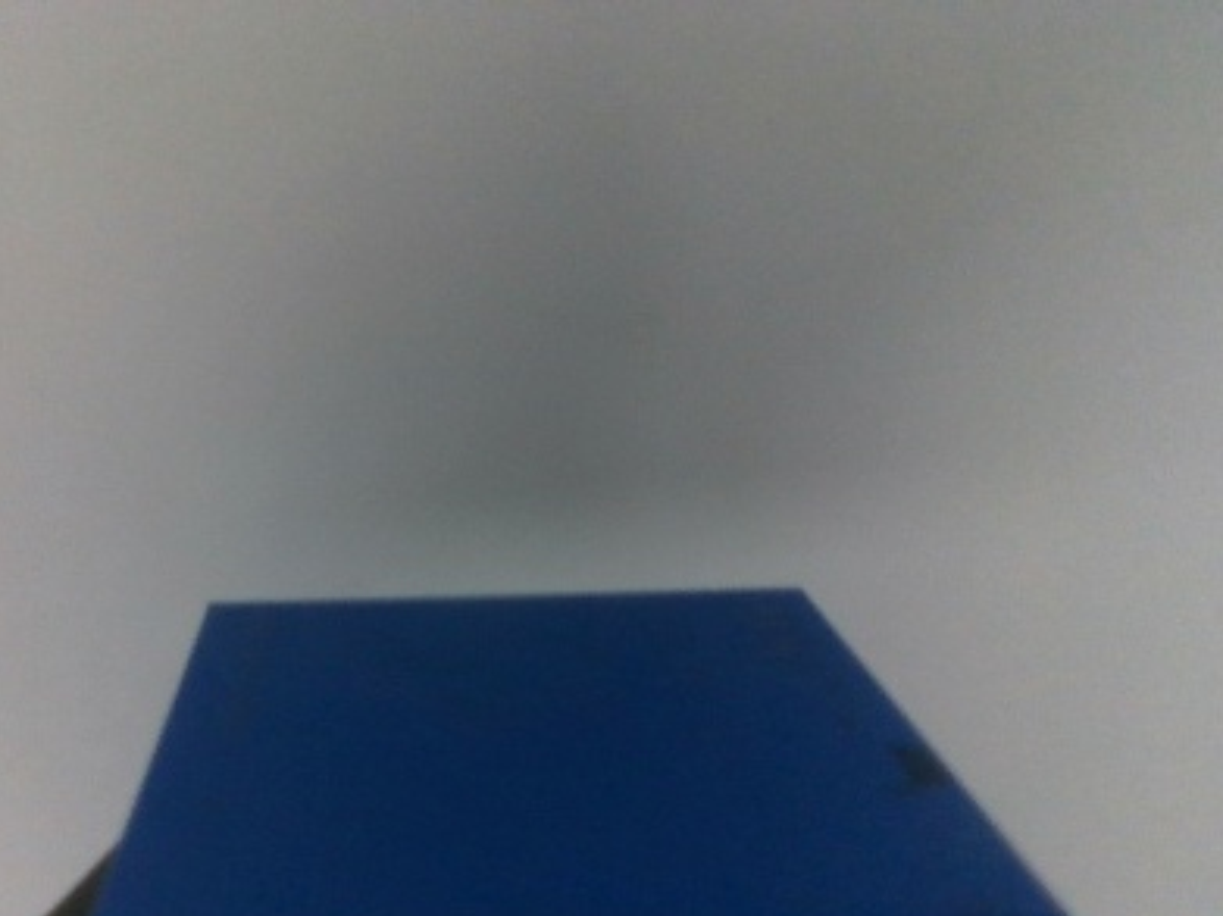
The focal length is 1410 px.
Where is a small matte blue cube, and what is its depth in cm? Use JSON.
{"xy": [561, 864], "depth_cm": 8.6}
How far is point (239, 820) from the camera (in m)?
0.091
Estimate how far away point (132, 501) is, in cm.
16.0
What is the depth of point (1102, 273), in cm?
16.1
